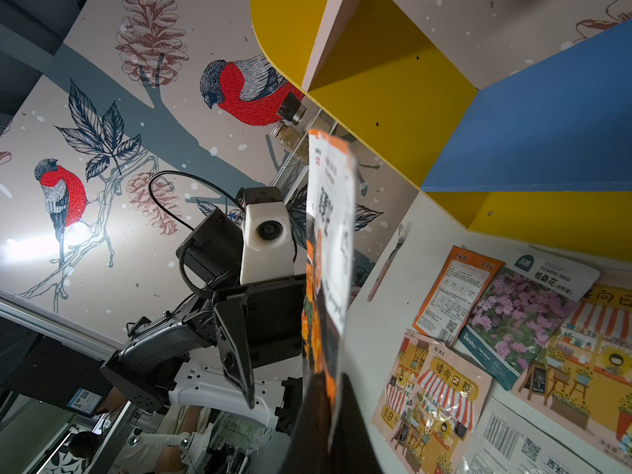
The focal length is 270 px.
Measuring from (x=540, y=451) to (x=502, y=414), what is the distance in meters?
0.047

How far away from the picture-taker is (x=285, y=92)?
736 millimetres

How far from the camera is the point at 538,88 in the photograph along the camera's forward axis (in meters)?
0.336

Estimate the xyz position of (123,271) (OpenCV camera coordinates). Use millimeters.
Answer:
(-513, 86, 733)

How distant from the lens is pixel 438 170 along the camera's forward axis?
17.97 inches

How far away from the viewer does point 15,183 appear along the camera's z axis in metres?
0.664

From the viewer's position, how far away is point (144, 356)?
41.6 centimetres

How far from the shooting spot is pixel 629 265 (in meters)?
0.281

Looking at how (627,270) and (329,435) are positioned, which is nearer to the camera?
(329,435)

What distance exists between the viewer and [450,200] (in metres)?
0.496

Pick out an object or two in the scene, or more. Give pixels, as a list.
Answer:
- bag (330, 213)

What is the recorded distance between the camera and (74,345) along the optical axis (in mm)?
713

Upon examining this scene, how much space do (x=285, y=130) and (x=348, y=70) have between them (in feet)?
0.822

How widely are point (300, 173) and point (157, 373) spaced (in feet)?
1.641

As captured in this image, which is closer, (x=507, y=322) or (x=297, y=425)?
(x=297, y=425)

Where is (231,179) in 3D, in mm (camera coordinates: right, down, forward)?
(-234, -152, 755)

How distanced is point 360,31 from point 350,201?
18.36 inches

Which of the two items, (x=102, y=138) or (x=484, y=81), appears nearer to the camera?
(x=484, y=81)
